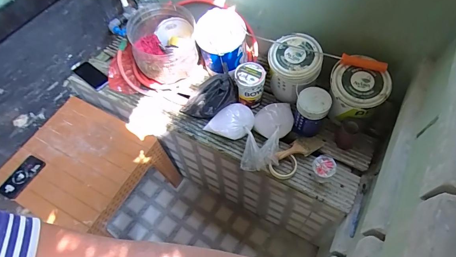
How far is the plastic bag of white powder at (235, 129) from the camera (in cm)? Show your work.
Endpoints: (210, 119), (259, 169)
True size ≈ 24.3 cm
Size in pixels = √((259 - 210)² + (169 - 119)²) = 70 px
Focal length ≈ 300 px
Distance = focal length · true size / size in pixels = 300 · 24.3 / 70 = 104.1 cm
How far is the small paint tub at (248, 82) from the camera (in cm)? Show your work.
Endpoints: (250, 62), (250, 107)
True size ≈ 16.9 cm
Size in pixels = 107 - 62 = 45 px
Distance = focal length · true size / size in pixels = 300 · 16.9 / 45 = 112.7 cm
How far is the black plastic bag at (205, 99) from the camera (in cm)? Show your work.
Endpoints: (181, 112), (233, 79)
True size ≈ 22.4 cm
Size in pixels = √((233 - 181)² + (112 - 79)²) = 62 px
Distance = focal length · true size / size in pixels = 300 · 22.4 / 62 = 108.4 cm
